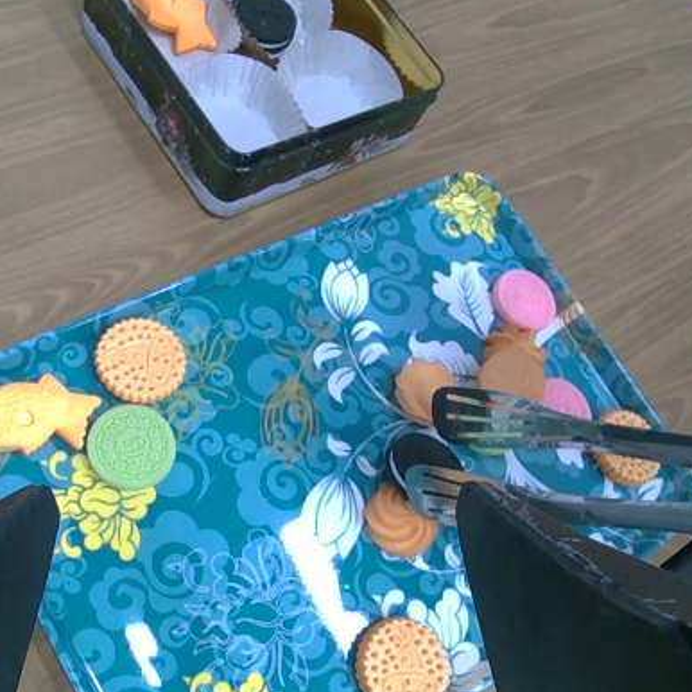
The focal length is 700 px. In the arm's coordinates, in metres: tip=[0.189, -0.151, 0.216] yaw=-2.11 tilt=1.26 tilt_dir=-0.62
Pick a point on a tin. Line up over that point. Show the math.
Tin: pixel (275, 171)
Where the gripper would land: (155, 602)
Offset right in the picture ≈ 0.052 m
Offset up in the picture ≈ 0.237 m
Picture right, in the arm's axes = (cos(yaw), sin(yaw)) = (cos(-2.11), sin(-2.11)) = (-0.513, -0.858)
Picture up, in the arm's axes = (-sin(yaw), cos(yaw)) = (0.858, -0.513)
Move = offset right × picture right + offset up × picture up = 0.052 × (-0.513, -0.858) + 0.237 × (0.858, -0.513) = (0.177, -0.166) m
Target = tip + move = (0.189, -0.151) + (0.177, -0.166) = (0.366, -0.317) m
Length of the move = √(0.177² + (-0.166)²) = 0.243 m
Lined up to begin with (within 0.02 m)? 0.243 ≥ 0.02, so no
